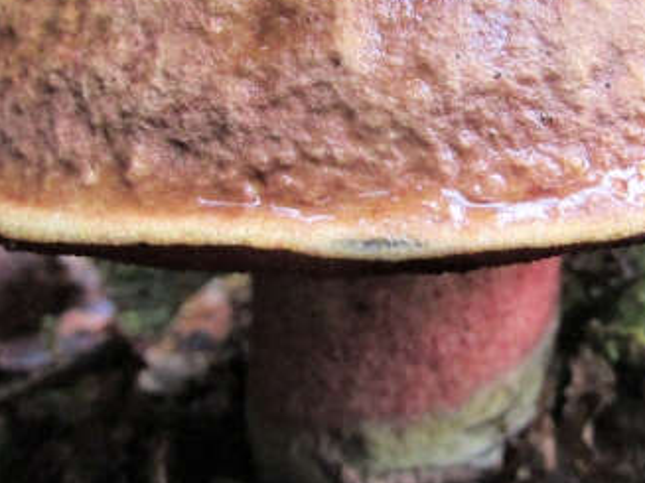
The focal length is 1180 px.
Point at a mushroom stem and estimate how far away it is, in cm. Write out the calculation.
Location: (393, 369)
Edge pixels: (247, 409), (555, 326)
Apparent size = √((555 − 247)² + (409 − 326)²) = 319 px
Physical size ≈ 4.0 cm
Distance from the camera = focal length × physical size ÷ apparent size = 1180 × 4.0 ÷ 319 = 14.8 cm
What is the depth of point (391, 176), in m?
0.10
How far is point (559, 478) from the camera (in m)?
0.15
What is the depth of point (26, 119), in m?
0.11
